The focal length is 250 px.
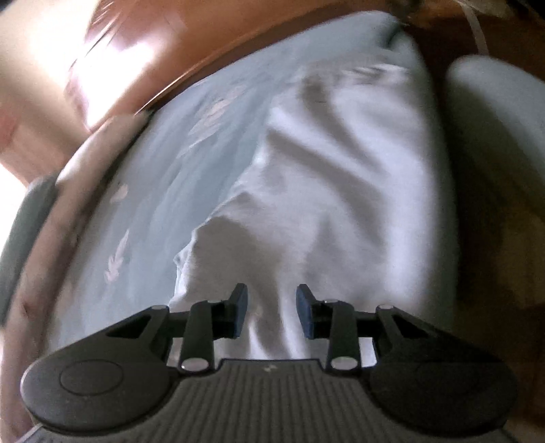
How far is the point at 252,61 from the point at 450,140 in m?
0.586

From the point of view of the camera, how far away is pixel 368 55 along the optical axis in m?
0.305

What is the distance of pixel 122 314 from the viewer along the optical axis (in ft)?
1.061

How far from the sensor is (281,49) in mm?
527

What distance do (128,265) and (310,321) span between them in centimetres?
37.0

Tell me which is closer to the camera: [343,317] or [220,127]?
[343,317]

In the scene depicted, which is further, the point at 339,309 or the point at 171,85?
the point at 171,85

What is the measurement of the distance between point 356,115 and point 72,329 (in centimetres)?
68.1

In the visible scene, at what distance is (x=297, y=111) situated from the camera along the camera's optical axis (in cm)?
28.1

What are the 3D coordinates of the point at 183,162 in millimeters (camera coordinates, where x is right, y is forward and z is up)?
(-165, 456, 130)

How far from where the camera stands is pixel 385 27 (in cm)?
33.9

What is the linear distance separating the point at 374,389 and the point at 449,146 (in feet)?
0.804

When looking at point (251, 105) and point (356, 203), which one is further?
point (251, 105)

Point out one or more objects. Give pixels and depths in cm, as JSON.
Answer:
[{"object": "blue sheet", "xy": [153, 190], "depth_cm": 47.3}]

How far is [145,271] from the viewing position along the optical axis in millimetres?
335

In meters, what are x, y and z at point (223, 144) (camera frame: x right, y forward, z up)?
(-0.074, 0.396, 0.140)

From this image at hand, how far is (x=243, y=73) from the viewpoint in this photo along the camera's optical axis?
1.853 feet

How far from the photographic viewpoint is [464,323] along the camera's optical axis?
0.417ft
